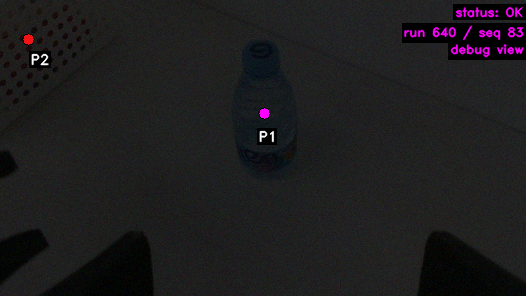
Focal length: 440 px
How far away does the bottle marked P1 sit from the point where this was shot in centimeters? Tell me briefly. Roughly 39.4 centimetres.
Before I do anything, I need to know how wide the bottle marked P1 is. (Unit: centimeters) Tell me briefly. Best guess: 6.0 centimetres.
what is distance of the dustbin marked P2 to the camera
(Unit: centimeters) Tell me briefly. Looks like 49.3 centimetres.
